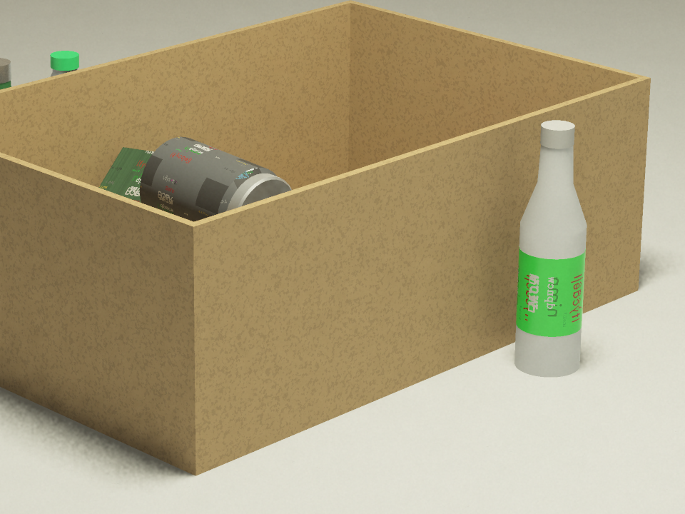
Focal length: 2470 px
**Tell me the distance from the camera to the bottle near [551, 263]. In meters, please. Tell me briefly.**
The scene depth at the bottle near [551, 263] is 2.21 metres.

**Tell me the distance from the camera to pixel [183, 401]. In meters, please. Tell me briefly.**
The scene depth at pixel [183, 401] is 2.03 metres.

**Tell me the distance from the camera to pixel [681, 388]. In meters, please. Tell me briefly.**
The scene depth at pixel [681, 388] is 2.23 metres.

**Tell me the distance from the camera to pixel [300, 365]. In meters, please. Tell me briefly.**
The scene depth at pixel [300, 365] is 2.11 metres.

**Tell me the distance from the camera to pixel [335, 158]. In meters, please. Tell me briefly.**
The scene depth at pixel [335, 158] is 2.67 metres.

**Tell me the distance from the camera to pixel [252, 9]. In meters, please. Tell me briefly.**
The scene depth at pixel [252, 9] is 3.44 metres.

